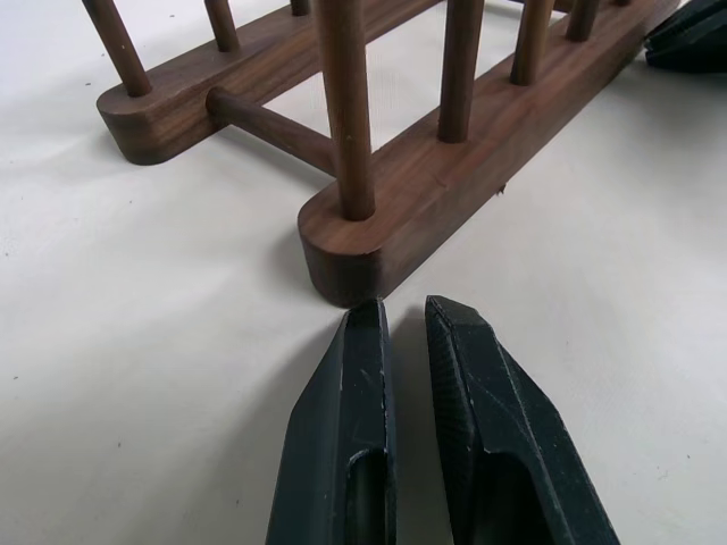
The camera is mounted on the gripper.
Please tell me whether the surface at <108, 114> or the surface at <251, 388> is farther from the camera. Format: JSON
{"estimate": "surface at <108, 114>"}
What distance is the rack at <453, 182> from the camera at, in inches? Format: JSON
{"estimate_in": 4.3}
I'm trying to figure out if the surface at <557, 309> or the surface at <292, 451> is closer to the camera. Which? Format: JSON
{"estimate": "surface at <292, 451>"}
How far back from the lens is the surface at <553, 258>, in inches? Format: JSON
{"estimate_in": 4.5}
